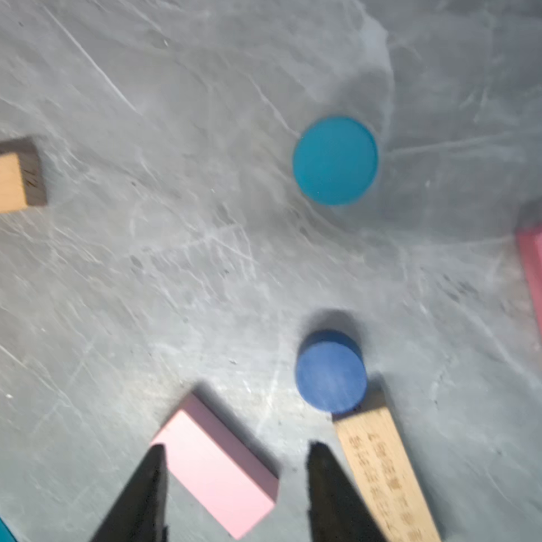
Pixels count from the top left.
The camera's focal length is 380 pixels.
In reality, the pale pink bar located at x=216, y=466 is 3 cm wide.
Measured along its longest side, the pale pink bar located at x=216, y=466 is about 6 cm.
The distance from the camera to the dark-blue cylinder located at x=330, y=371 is 16 cm.
